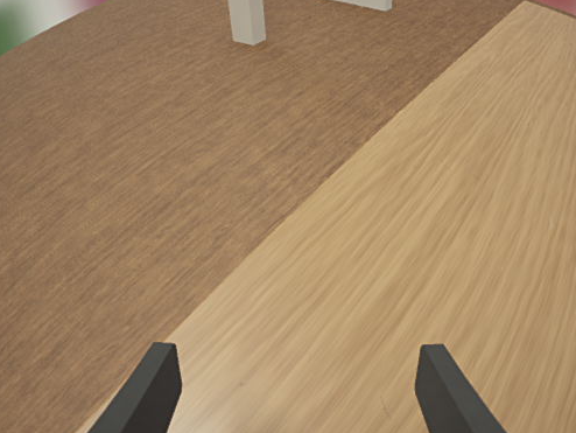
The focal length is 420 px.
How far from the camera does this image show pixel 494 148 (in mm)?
236

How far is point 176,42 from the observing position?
2.585m

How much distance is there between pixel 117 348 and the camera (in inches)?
42.86

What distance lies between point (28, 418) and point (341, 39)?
2.475m

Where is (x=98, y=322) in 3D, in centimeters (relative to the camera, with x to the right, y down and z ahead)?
(-57.9, 31.2, 115.1)

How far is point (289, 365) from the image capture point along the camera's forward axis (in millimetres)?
151

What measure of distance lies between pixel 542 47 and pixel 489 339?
1.180 feet

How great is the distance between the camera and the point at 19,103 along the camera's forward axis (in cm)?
228.4

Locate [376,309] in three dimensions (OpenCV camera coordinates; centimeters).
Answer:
(3.6, 3.8, 16.5)

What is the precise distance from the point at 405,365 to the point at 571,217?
0.134m

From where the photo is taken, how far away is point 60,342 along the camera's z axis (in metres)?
1.106

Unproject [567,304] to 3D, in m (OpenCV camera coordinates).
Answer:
(0.127, 0.038, 0.157)

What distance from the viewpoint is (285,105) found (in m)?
1.890

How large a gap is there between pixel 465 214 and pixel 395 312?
7.1 cm

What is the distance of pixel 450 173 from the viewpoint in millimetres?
221

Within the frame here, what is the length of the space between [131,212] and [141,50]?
1.607 metres

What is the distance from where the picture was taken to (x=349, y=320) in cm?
16.3

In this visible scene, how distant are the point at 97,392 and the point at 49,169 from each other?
3.801 feet
